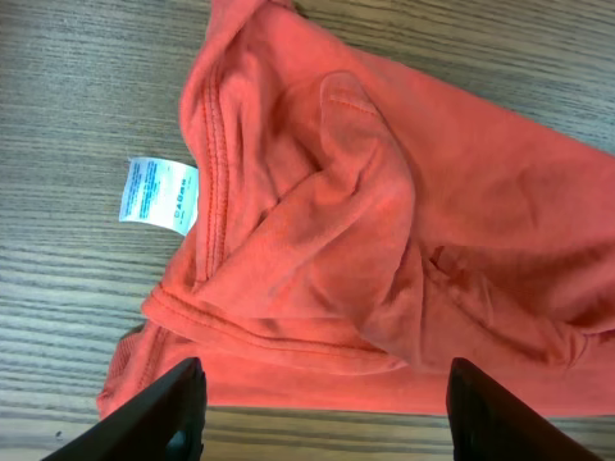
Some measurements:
### is the point at (269,406) nearer to camera compared to the point at (176,28)
Yes or no?
No

### is the point at (363,427) nearer to camera compared to the point at (468,354)
Yes or no?
No

### is the point at (427,386) nearer to camera compared to the point at (377,200)
Yes or no?
No

### Checking: how far is the point at (269,406) from the point at (176,28) in cm? Roughly is fine. Just the number.
20

### How far does the camera sit from the point at (191,101) in cm? Roughly is fine. Just the number.
16

